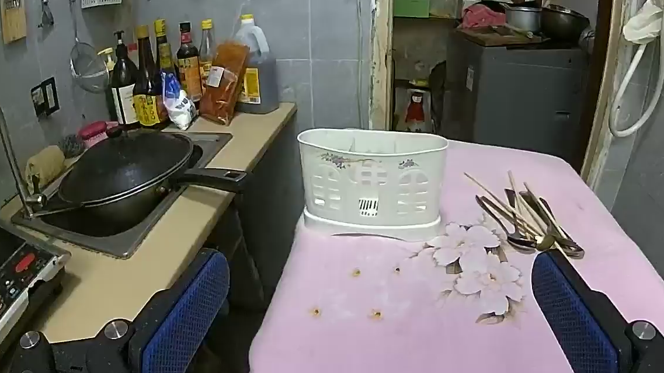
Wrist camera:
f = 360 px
farther from camera (the white perforated plastic utensil caddy at column 367, row 181 vs the black wok at column 123, row 174) = black wok
the white perforated plastic utensil caddy at column 367, row 181 width (real) (cm) = 17.5
distance between the black wok at column 123, row 174 and the white perforated plastic utensil caddy at column 367, row 181 (cm) = 44.1
